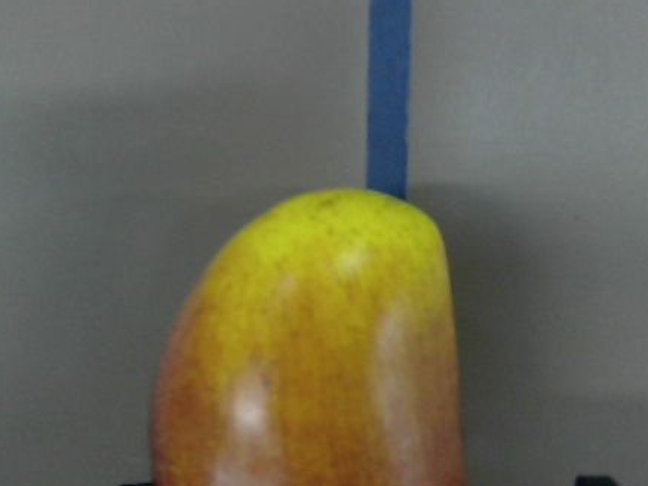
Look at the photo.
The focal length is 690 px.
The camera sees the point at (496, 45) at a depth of 16.1 cm.
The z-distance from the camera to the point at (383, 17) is 15.8 cm.
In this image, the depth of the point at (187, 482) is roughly 12.0 cm.
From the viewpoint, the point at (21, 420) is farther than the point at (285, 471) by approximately 5.1 cm.
